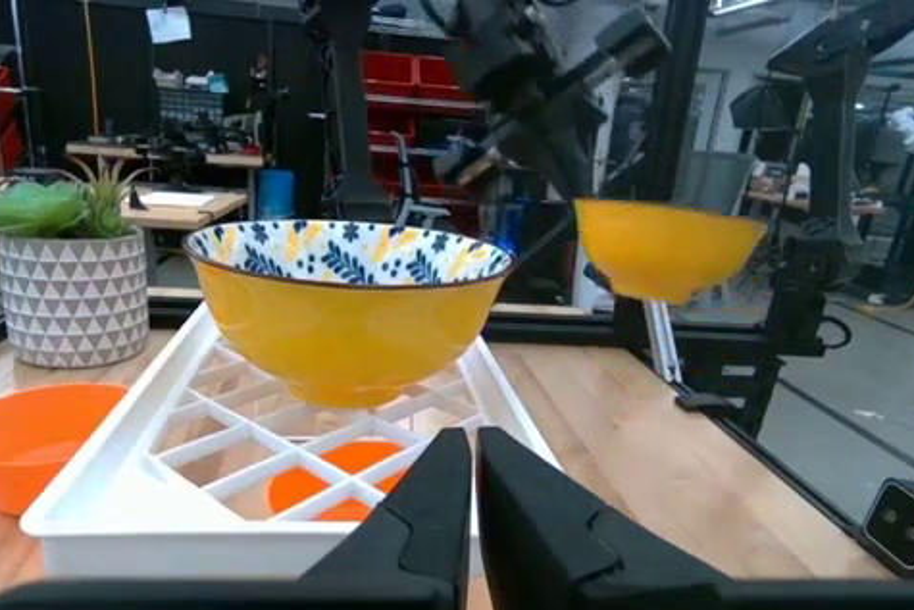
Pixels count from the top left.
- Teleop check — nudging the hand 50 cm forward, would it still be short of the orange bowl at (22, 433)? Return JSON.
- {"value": false}
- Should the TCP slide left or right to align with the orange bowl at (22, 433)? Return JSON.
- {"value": "left"}
